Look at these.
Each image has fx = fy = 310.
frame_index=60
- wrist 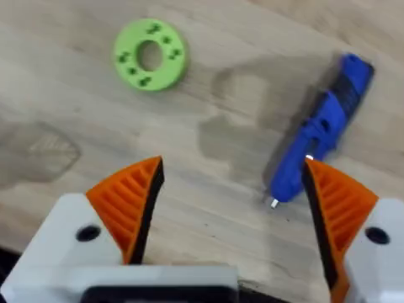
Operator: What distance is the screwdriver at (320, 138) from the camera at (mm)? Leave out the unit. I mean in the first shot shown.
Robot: 372
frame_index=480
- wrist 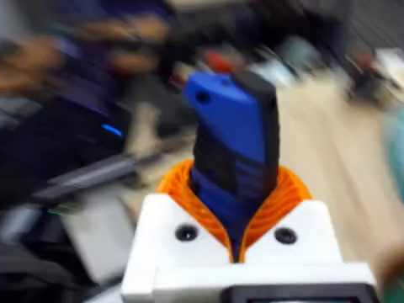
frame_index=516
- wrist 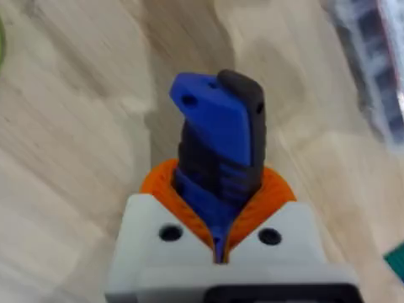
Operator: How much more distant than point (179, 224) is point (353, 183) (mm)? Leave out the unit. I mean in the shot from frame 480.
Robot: 457
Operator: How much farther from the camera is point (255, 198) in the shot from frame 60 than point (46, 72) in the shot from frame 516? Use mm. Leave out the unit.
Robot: 228
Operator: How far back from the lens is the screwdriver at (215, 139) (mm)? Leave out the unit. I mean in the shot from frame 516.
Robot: 155
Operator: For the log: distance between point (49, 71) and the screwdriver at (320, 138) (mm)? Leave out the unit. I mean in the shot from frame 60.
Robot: 362
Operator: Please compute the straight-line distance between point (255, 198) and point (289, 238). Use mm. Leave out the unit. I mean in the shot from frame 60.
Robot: 82
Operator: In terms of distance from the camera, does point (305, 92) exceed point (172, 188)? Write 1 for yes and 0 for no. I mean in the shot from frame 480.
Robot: 1
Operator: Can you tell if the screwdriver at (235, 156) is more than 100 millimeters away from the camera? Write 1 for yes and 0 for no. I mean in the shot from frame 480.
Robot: 1
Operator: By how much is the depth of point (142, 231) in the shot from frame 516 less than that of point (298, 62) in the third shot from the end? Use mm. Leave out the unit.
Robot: 255
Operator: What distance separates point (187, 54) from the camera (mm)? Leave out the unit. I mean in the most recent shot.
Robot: 230
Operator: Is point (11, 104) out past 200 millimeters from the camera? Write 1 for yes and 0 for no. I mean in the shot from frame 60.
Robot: 1
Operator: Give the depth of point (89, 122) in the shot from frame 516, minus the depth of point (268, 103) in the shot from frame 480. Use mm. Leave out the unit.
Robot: 95
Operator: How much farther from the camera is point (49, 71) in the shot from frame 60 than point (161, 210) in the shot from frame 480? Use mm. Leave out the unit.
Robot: 278
